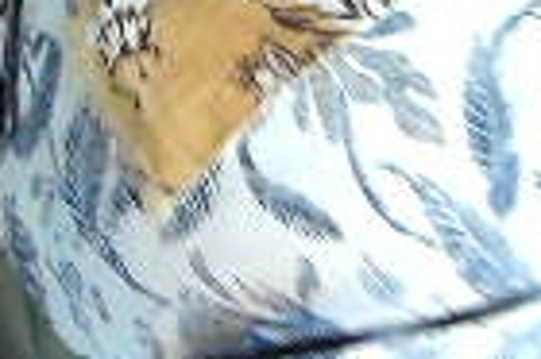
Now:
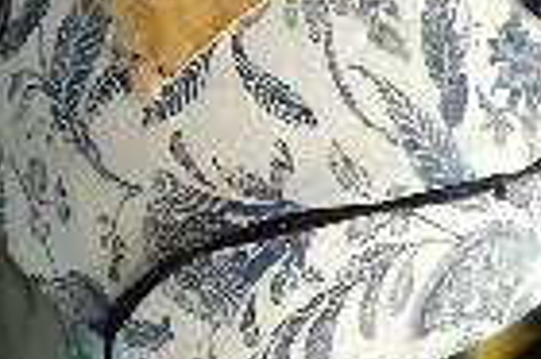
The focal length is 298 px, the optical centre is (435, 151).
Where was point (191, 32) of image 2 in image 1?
[190, 147]
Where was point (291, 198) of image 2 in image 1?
[322, 315]
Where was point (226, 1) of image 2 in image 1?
[221, 109]
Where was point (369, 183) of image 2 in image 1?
[406, 295]
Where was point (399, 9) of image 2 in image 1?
[433, 83]
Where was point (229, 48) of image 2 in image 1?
[236, 159]
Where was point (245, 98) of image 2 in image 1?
[261, 214]
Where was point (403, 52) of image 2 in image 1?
[440, 136]
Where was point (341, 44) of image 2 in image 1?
[365, 140]
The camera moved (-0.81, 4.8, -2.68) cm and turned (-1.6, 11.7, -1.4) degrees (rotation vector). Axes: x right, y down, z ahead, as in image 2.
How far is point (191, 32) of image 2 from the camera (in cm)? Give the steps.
Match in image 1: (190, 147)
Lens distortion: too large to triangulate
Depth ≈ 10.3 cm
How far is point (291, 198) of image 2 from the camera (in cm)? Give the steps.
Match in image 1: (322, 315)
Lens distortion: too large to triangulate
Depth ≈ 14.0 cm
